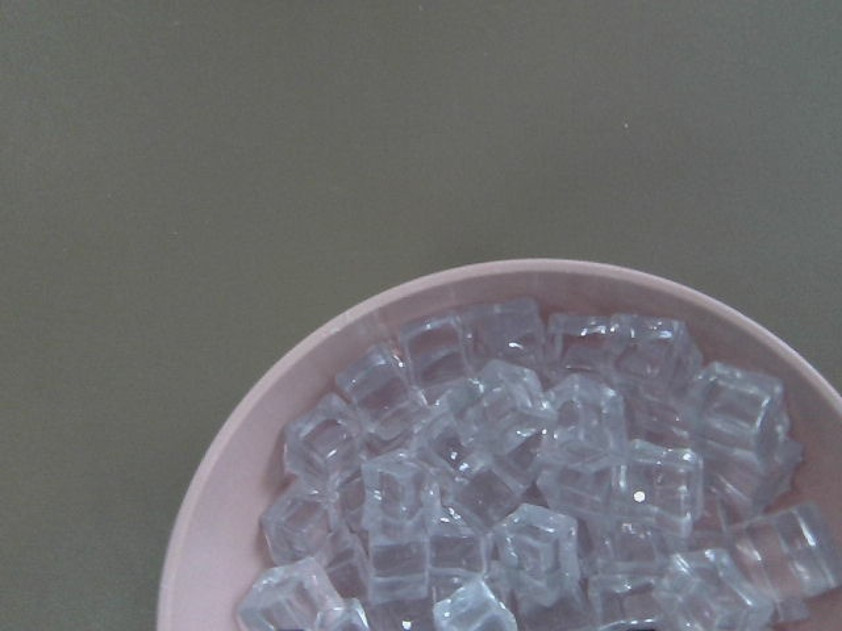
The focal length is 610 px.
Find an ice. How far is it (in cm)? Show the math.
Position in the image: (471, 610)
Endpoints: (436, 605), (503, 605)
Span in pixels = 503 - 436 = 67 px
Physical span ~ 2.1 cm
Depth = focal length * physical span / span in pixels = 610 * 2.1 / 67 = 19.1 cm
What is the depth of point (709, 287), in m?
0.239
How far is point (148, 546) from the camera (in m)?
0.247
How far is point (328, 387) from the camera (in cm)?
20.1
